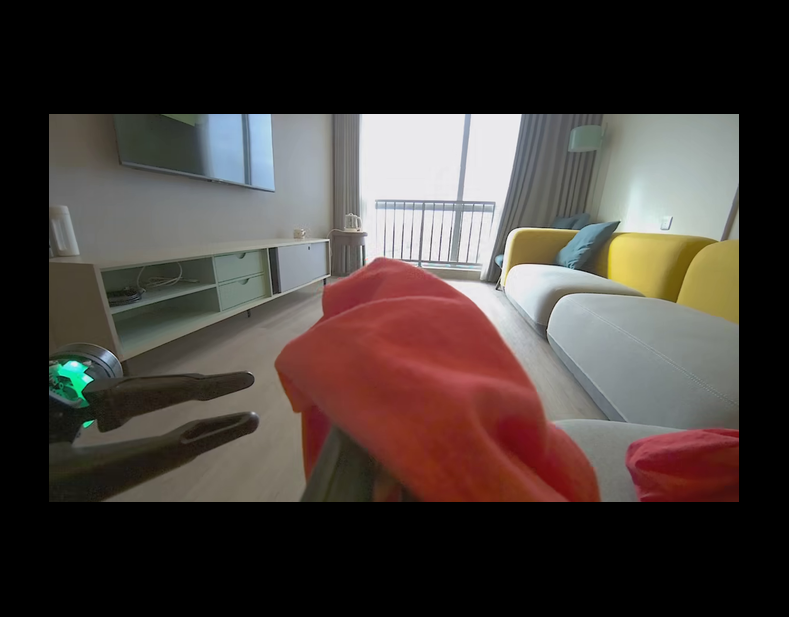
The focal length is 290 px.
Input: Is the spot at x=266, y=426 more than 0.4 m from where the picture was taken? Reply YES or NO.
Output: YES
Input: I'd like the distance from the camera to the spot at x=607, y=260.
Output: About 2.02 m from the camera.
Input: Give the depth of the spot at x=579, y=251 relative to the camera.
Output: Roughly 2.19 m from the viewpoint.
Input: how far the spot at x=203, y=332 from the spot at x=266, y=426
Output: 1.08 m
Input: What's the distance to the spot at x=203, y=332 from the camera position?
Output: Maybe 1.72 m.
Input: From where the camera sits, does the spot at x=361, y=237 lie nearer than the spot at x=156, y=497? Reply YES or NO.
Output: NO
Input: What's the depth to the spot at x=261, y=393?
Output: It's roughly 1.14 m from the lens.
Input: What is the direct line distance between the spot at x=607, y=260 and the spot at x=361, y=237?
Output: About 2.43 m apart.
